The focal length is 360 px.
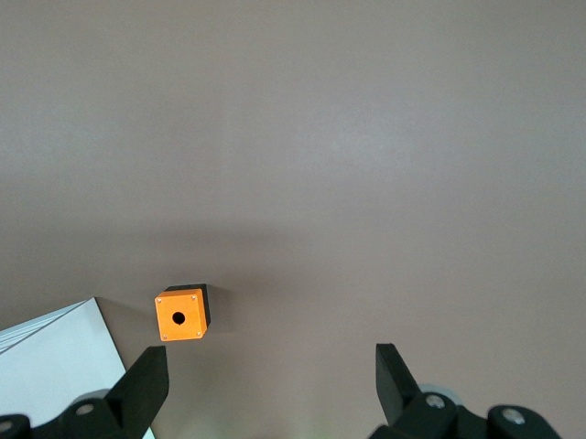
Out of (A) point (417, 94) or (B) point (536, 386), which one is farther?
(B) point (536, 386)

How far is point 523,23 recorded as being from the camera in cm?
58.6

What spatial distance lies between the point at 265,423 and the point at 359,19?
75.9 centimetres

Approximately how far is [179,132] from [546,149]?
63.9 centimetres

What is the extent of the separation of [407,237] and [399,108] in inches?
8.89

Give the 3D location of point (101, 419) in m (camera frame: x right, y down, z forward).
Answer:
(-0.055, 0.056, 0.099)

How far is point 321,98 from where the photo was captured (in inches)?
23.88

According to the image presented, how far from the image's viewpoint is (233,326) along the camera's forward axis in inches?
26.01

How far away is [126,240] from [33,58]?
34.9 centimetres

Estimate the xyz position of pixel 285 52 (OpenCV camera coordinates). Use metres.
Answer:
(-0.017, -0.286, 0.598)

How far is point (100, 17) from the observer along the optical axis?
0.595 m

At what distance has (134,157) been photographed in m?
0.624

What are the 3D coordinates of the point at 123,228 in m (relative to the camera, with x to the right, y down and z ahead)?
(-0.312, 0.013, 0.639)

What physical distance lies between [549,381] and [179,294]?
703mm

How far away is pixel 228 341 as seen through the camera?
0.665 meters

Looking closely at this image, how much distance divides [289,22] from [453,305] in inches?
22.72

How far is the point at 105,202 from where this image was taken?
0.634m

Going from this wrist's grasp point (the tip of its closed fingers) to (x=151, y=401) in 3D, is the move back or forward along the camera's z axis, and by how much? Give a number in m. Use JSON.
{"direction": "back", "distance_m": 0.030}

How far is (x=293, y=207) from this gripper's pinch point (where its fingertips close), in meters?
0.475

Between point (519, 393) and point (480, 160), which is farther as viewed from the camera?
point (519, 393)

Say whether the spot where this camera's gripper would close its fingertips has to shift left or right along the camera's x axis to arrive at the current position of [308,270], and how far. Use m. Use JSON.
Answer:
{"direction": "right", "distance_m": 0.034}

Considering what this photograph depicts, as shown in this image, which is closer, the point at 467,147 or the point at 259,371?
the point at 467,147

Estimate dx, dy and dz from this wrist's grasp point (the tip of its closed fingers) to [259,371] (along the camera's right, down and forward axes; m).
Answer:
(-0.057, 0.228, 0.508)

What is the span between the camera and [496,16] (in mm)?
585

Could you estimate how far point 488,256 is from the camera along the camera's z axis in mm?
636
